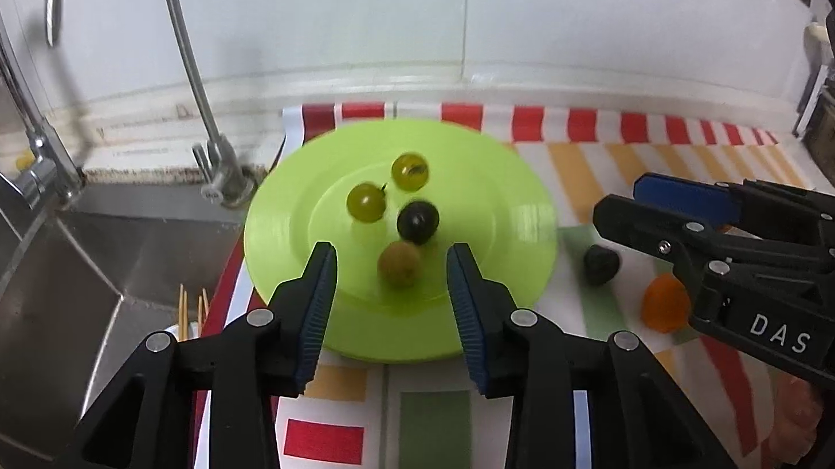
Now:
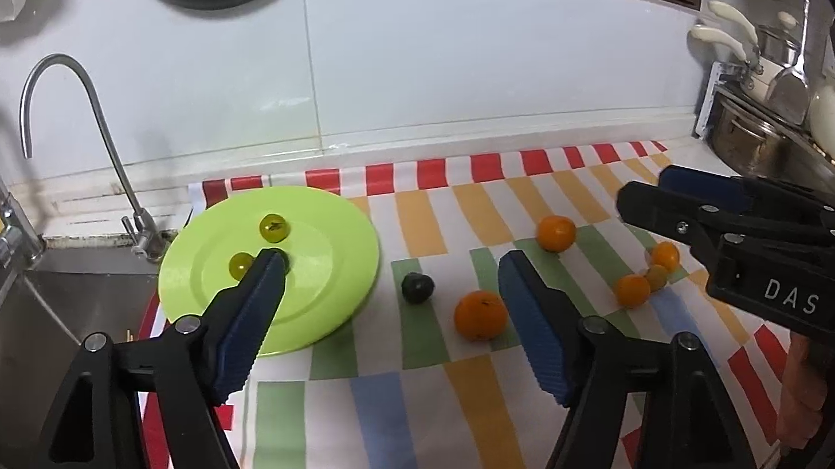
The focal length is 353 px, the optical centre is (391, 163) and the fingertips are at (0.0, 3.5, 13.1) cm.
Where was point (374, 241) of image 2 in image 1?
[546, 200]
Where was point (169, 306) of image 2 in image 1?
[258, 268]
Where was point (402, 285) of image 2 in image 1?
[582, 260]
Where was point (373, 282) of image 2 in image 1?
[557, 254]
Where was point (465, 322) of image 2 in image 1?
[654, 311]
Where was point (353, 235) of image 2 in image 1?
[519, 188]
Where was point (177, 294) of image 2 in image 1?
[270, 251]
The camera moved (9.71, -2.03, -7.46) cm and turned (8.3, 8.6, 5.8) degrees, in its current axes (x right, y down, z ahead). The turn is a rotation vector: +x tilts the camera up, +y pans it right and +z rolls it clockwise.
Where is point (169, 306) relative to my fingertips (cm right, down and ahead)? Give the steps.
In image 1: (258, 268)
Lens distortion: too large to triangulate
Estimated depth ≈ 24.9 cm
Right of the camera ≈ -19.6 cm
Down from the camera ≈ 12.7 cm
Offset = (right, down, depth) - fingertips = (-19.6, 12.7, 24.9) - (0.0, 3.5, 13.1) = (-19.6, 9.2, 11.8) cm
Between the fingers? no
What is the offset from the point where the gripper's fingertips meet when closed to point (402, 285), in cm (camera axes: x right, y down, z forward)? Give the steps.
In image 1: (582, 260)
Lens distortion: too large to triangulate
Estimated depth ≈ 28.4 cm
Right of the camera ≈ 0.9 cm
Down from the camera ≈ 10.3 cm
Offset = (right, down, depth) - fingertips = (0.9, 10.3, 28.4) - (0.0, 3.5, 13.1) = (0.9, 6.8, 15.3) cm
Between the fingers? no
